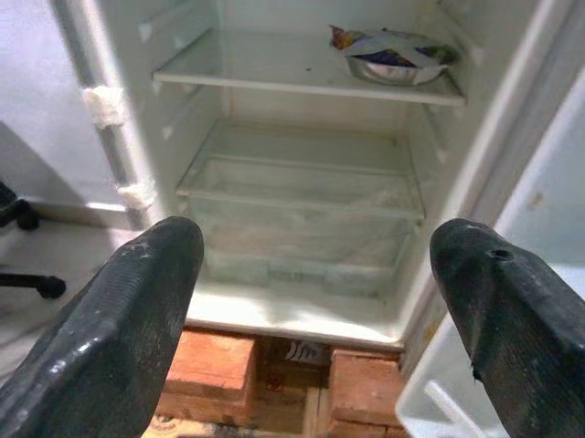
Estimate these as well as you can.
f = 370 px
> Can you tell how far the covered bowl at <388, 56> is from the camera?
0.439 m
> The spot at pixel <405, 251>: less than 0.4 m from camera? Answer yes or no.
No
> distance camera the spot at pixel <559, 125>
0.308 m
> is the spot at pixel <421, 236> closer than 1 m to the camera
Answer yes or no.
Yes
